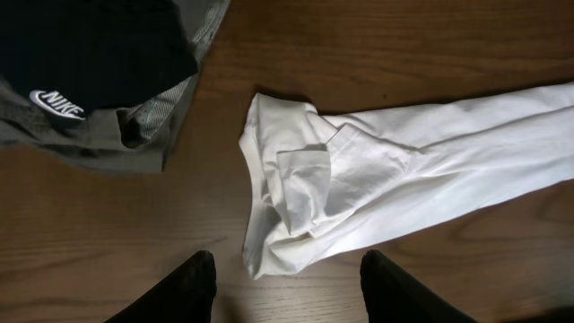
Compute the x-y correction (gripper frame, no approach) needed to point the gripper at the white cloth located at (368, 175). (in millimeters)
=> Right by 98mm; down by 103mm.
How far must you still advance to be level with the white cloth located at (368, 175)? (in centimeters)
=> 24.8cm.
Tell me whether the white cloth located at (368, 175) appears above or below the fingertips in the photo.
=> Above.
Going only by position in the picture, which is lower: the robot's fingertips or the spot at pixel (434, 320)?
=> The spot at pixel (434, 320).
